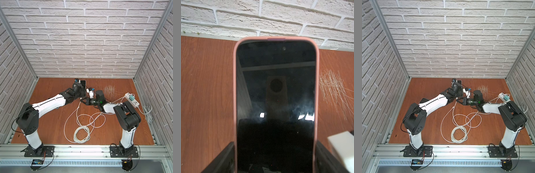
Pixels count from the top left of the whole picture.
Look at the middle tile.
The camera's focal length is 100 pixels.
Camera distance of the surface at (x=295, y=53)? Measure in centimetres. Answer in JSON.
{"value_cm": 8.1}

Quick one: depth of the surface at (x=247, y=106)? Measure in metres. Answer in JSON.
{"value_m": 0.089}

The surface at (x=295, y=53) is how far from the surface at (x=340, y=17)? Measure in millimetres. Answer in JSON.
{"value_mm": 422}

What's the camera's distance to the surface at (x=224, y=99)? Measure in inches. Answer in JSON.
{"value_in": 10.3}

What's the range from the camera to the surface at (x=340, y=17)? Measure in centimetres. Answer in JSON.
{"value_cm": 34.4}

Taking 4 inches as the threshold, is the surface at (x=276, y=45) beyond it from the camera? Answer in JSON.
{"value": false}

